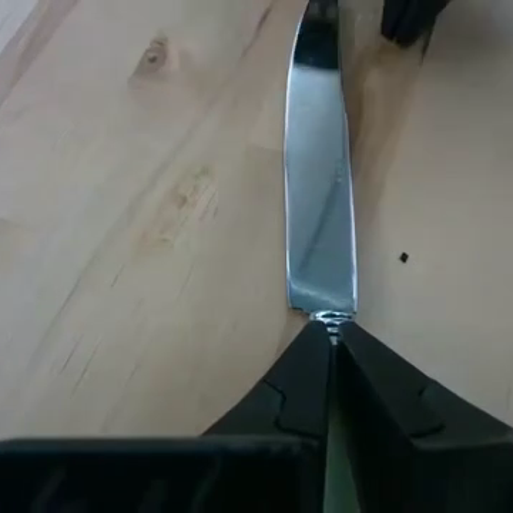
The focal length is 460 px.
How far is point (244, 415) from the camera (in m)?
0.06
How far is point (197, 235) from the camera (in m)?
0.13
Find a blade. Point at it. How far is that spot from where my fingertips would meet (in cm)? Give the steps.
Where the fingertips would meet: pixel (333, 341), depth ≈ 11.0 cm
Blade: pixel (317, 141), depth ≈ 13.3 cm
Ahead = object depth - fingertip depth = 13.3 - 11.0 = 2.3 cm
Right of the fingertips ≈ -0.2 cm
Down from the fingertips ≈ -5.3 cm
Total distance = √(ahead² + right² + down²) = √(2.3² + (-0.2)² + (-5.3)²) = 5.8 cm
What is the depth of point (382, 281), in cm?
12.5
